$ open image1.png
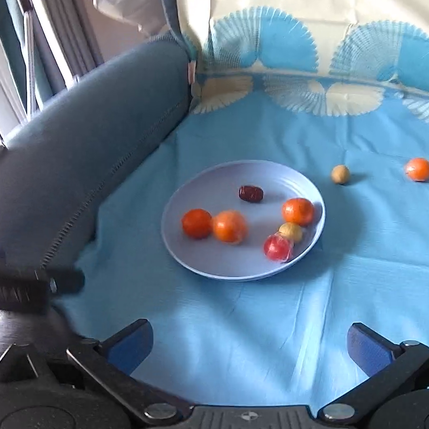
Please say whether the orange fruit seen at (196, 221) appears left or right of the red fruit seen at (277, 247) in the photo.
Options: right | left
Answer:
left
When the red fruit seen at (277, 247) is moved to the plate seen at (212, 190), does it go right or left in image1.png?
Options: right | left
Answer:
left
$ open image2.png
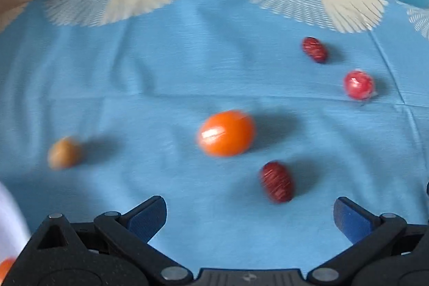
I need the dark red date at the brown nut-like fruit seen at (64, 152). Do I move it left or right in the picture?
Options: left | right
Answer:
left
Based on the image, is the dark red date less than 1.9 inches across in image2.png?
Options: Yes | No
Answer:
Yes
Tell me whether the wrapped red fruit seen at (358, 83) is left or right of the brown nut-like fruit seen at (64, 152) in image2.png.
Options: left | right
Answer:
right
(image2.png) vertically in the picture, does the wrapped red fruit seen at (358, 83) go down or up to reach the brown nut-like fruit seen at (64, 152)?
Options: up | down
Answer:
down
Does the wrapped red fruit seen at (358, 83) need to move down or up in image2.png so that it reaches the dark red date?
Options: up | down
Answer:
down
